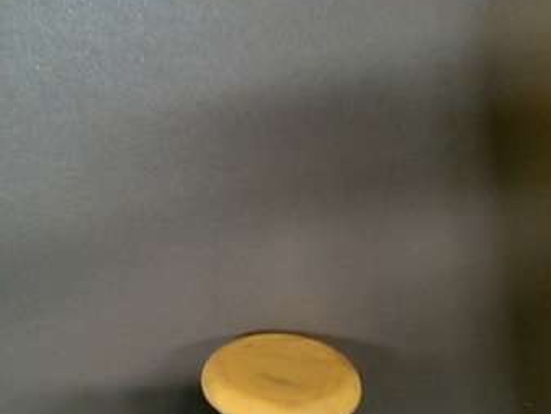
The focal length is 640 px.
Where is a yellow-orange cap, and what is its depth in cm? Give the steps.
Pixel: (283, 385)
Edge pixels: (201, 384), (360, 384)
Apparent span = 360 − 201 = 159 px
Actual span ≈ 3.9 cm
Distance from the camera = focal length × actual span / apparent span = 640 × 3.9 / 159 = 15.7 cm
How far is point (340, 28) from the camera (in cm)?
15.2
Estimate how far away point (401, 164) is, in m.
0.159
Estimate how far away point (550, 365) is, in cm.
17.0
